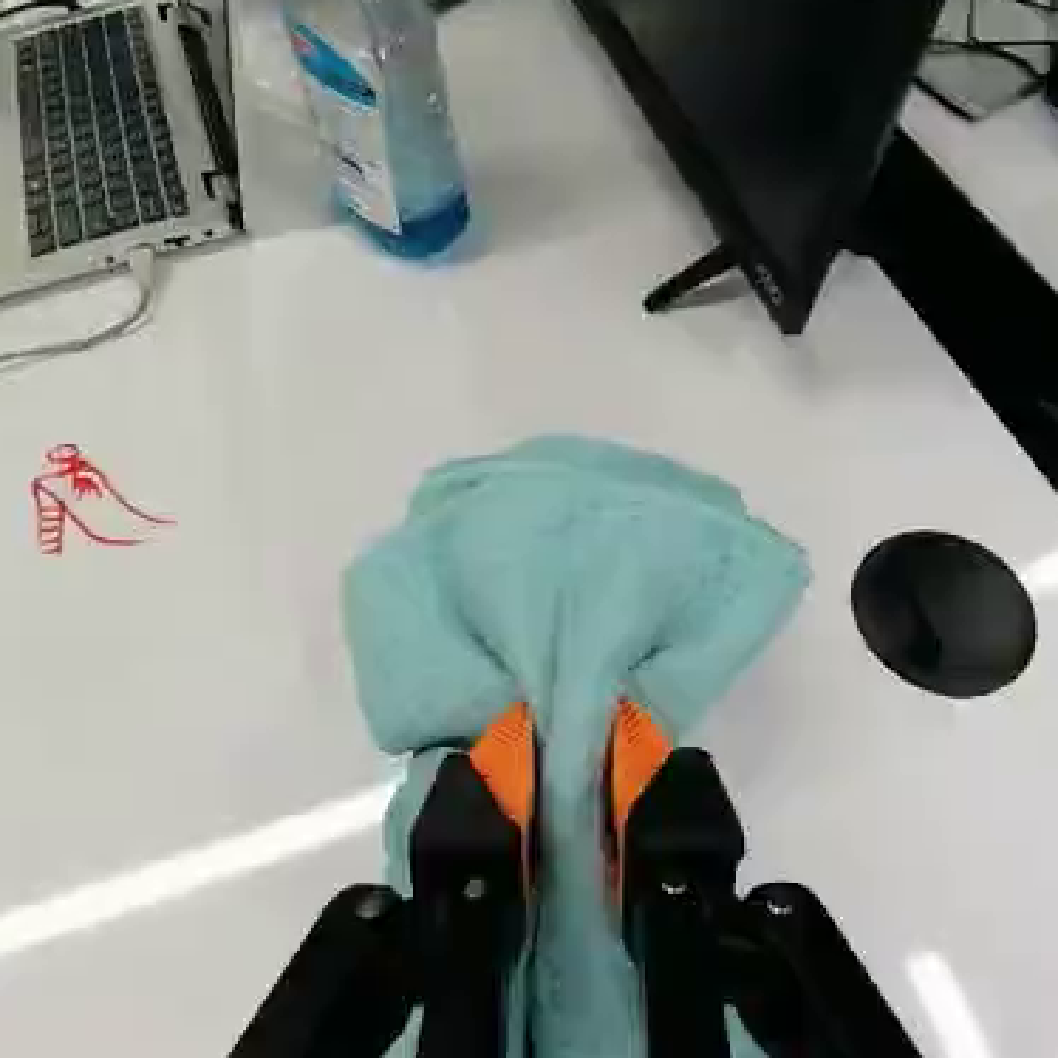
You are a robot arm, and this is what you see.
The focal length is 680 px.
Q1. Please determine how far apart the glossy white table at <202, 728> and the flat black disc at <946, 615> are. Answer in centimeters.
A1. 36.4

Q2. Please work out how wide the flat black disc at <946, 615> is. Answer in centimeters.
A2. 9.0

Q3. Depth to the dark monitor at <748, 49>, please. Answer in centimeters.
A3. 31.4

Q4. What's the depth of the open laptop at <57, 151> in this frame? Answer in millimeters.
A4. 464

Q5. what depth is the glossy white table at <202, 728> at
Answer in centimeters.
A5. 31.8

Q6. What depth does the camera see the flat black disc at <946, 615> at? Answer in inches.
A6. 13.2

